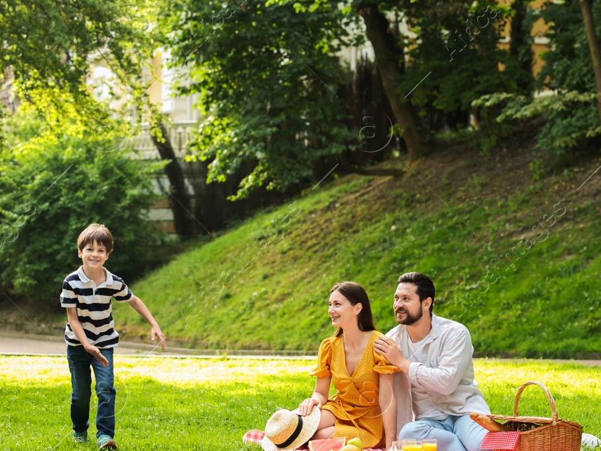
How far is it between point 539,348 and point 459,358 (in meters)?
9.97

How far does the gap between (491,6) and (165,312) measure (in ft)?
35.7

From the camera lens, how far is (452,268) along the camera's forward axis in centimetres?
1955

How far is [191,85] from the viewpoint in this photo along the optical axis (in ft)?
76.3

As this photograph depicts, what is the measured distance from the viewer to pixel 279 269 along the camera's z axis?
23696 mm

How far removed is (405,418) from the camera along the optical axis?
693cm

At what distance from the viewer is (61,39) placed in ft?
49.9

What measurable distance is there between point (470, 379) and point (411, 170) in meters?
17.7

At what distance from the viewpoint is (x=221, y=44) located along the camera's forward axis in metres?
21.1

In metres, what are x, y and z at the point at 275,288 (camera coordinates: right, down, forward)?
(-0.60, 1.49, 22.73)

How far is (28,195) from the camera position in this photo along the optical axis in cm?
2836

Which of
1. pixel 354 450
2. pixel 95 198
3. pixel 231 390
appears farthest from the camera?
pixel 95 198

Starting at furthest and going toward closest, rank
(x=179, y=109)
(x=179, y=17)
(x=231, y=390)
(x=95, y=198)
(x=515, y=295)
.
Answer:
(x=179, y=109) > (x=95, y=198) > (x=179, y=17) > (x=515, y=295) > (x=231, y=390)

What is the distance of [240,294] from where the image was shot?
23.6m

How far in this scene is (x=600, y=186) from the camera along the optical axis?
19.7 m

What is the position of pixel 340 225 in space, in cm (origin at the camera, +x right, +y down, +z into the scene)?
(99, 1, 2390)

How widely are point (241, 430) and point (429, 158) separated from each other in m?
17.1

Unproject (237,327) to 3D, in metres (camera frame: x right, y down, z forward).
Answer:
(-1.44, 2.33, 21.86)

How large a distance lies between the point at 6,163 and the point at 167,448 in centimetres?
2435

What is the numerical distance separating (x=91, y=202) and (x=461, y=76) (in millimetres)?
12153

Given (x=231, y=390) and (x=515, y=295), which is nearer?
(x=231, y=390)

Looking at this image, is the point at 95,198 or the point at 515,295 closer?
the point at 515,295

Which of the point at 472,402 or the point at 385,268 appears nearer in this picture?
the point at 472,402
